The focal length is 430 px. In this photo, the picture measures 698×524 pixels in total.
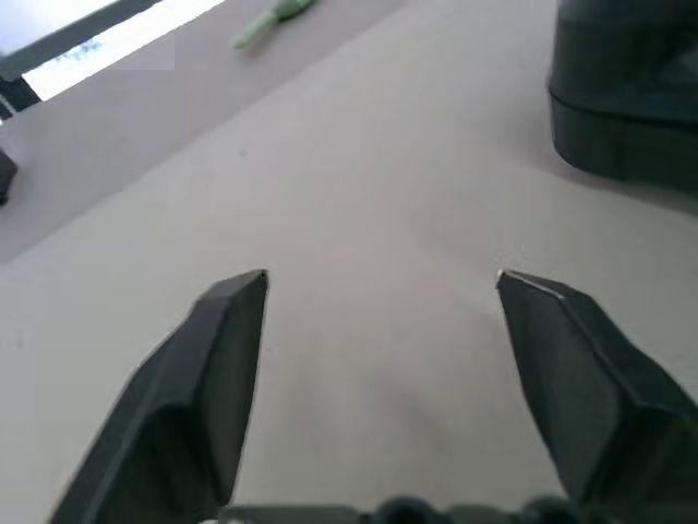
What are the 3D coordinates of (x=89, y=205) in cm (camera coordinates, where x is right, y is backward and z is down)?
(-15.5, -25.8, -3.5)

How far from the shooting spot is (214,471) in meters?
0.067

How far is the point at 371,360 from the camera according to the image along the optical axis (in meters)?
0.112

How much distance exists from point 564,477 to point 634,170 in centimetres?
10.9

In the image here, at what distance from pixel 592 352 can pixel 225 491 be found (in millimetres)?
62

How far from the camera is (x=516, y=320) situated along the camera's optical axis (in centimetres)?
8.9

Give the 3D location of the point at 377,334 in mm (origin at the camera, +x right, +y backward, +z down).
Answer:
(8, -117, 19)

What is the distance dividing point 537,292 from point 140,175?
0.816 feet

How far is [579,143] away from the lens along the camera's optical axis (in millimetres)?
145

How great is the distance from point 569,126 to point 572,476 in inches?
4.67

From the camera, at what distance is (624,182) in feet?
0.461

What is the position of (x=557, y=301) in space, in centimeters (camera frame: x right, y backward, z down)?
(3.7, -7.6, 0.7)

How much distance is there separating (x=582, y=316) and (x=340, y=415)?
0.191ft

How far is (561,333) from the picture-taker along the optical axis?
7.3 cm

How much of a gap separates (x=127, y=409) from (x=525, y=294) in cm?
7.4

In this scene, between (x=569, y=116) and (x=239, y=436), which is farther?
(x=569, y=116)

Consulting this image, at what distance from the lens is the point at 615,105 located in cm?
13.4

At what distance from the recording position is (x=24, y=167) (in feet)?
1.160

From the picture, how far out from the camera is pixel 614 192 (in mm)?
139
